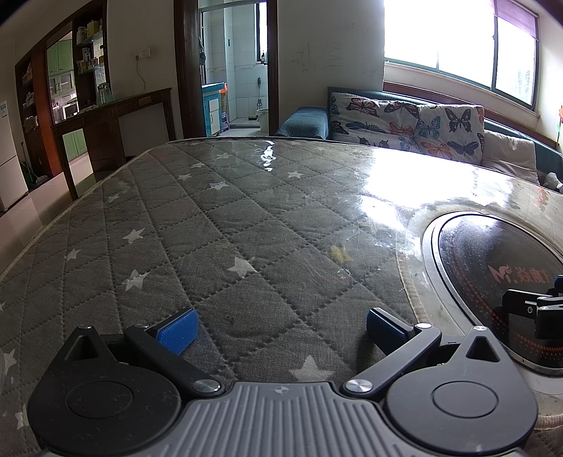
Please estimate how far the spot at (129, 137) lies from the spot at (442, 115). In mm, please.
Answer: About 2569 millimetres.
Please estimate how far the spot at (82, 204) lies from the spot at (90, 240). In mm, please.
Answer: About 125 millimetres.
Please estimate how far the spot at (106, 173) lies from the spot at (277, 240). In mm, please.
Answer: About 2661 millimetres.
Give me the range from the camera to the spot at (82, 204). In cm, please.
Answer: It's roughly 29.9 centimetres from the lens.
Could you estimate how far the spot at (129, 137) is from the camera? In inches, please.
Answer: It's roughly 78.0 inches from the lens.
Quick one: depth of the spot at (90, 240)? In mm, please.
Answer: The depth is 226 millimetres.
